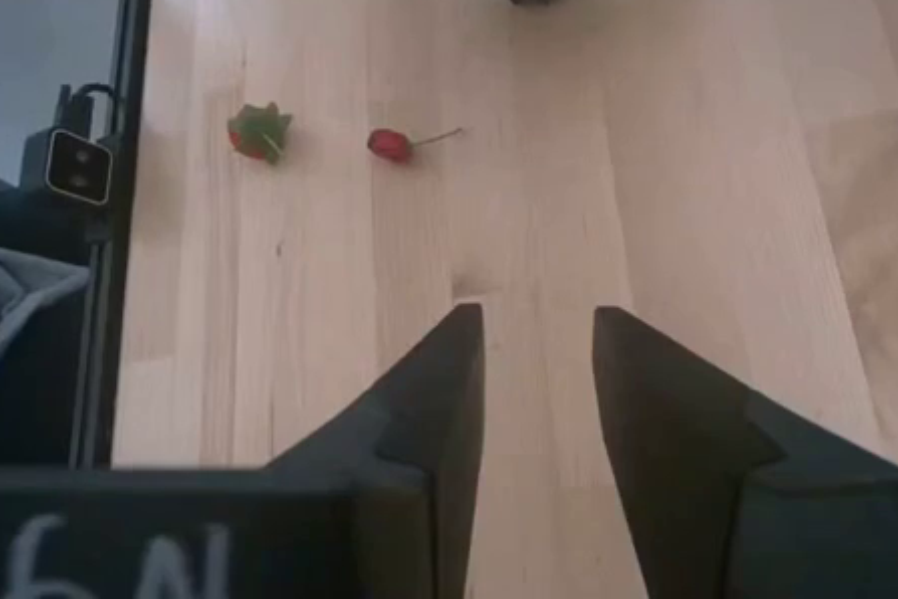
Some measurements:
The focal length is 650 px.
Between the red cherry and the strawberry, my fingertips are closest to the red cherry.
